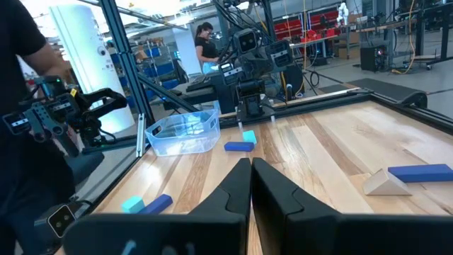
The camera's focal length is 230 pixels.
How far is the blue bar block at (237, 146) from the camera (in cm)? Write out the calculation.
Actual size: about 7.9 cm
Opposite edges: (224, 146), (254, 146)
Size in pixels = 254 - 224 = 30 px
Distance = focal length * actual size / size in pixels = 230 * 7.9 / 30 = 60.6 cm
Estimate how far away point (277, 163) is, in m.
0.49
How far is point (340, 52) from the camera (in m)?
4.66
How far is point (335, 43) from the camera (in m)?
4.62
